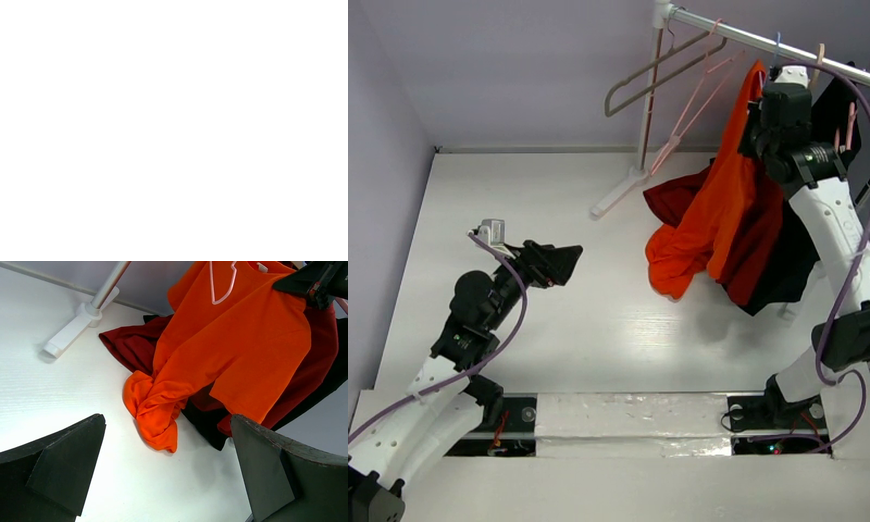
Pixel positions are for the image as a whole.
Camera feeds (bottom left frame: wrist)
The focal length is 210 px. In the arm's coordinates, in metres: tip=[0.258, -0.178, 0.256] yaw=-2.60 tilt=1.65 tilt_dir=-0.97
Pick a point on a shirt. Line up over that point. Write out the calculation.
Shirt: pixel (162, 431)
Where the gripper would land: (59, 506)
Error right in the picture ≈ 0.149 m
Error up in the picture ≈ 0.176 m
Picture right, in the arm's axes = (cos(yaw), sin(yaw)) = (cos(-2.60), sin(-2.60)) = (-0.857, -0.516)
Picture up, in the arm's axes = (-sin(yaw), cos(yaw)) = (0.516, -0.857)
Move = error right × picture right + error up × picture up = 0.149 × (-0.857, -0.516) + 0.176 × (0.516, -0.857) = (-0.037, -0.228) m
Target = tip + move = (0.258, -0.178) + (-0.037, -0.228) = (0.221, -0.406) m
Distance to move = √((-0.037)² + (-0.228)²) = 0.231 m
Lined up already (within 0.02 m)? 0.231 ≥ 0.02, so no
